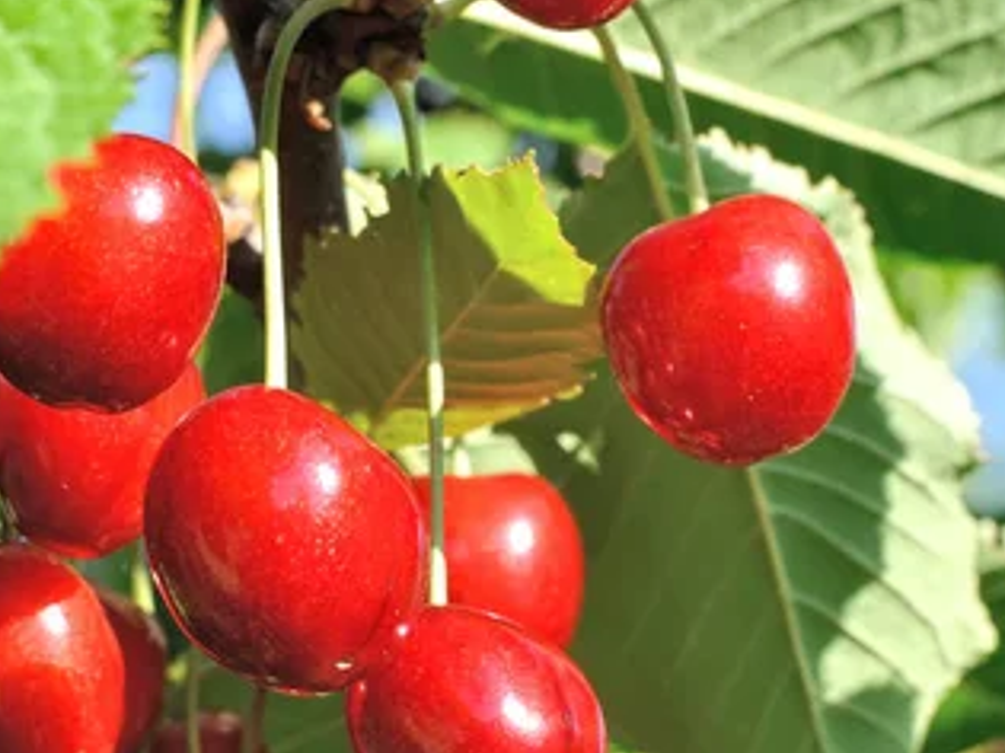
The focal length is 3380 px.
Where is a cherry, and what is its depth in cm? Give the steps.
Pixel: (282, 540)
Edge pixels: (205, 403), (358, 674)
Apparent size = sqrt((358 - 205)^2 + (674 - 403)^2) = 311 px
Physical size: about 2.4 cm
Distance = focal length * physical size / apparent size = 3380 * 2.4 / 311 = 26.1 cm
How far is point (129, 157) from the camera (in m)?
0.26
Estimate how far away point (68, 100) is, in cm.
22.5
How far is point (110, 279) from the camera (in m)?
0.25
